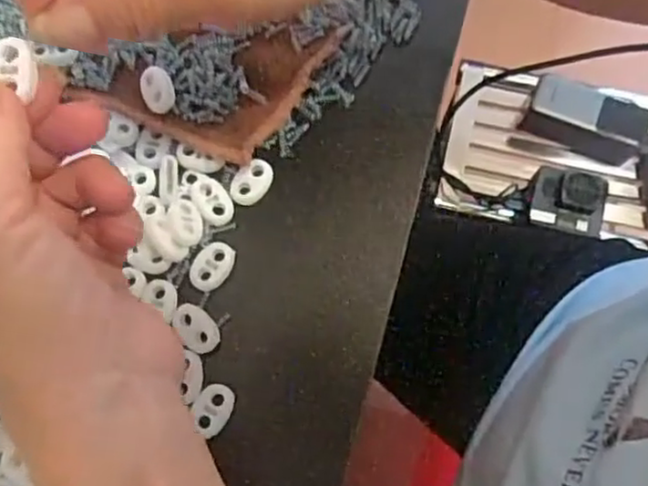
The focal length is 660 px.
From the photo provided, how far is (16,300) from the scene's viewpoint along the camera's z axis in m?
0.17

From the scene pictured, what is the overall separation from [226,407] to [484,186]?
56.7cm

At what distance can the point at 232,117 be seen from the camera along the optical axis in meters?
0.30

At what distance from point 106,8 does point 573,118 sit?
25.67 inches

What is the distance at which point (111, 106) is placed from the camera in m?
0.30

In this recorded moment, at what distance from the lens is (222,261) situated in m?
0.28

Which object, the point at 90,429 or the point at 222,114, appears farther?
the point at 222,114

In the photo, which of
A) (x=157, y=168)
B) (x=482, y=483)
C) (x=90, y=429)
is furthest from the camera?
(x=482, y=483)

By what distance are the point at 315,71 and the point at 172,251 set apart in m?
0.11

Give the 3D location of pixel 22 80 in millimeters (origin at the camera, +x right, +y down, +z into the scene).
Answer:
(-98, -52, 212)

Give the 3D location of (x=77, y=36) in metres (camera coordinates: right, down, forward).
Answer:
(-0.080, -0.067, 0.213)

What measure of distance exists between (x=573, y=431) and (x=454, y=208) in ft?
1.53

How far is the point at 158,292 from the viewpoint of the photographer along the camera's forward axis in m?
0.28

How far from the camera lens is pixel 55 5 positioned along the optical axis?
0.690ft

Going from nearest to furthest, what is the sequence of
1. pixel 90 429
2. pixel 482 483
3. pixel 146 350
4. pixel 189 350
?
pixel 90 429 → pixel 146 350 → pixel 189 350 → pixel 482 483

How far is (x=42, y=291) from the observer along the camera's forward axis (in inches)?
6.87

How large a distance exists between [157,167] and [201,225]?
0.04m

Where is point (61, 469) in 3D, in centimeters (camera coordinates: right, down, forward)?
(-6.9, 6.0, 16.7)

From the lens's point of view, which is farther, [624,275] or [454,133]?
[454,133]

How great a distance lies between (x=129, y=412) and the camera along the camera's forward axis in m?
0.18

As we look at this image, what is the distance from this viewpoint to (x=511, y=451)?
34.0 cm

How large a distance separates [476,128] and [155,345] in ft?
2.19

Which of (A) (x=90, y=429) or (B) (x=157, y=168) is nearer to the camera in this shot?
(A) (x=90, y=429)
